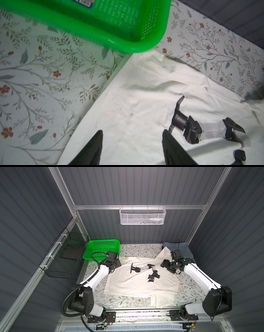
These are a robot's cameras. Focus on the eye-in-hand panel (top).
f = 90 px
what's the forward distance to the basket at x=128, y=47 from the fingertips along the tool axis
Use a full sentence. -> The approach depth from the fingertips to the basket at x=128, y=47 is about 9.5 cm.
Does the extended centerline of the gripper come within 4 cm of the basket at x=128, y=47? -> No.
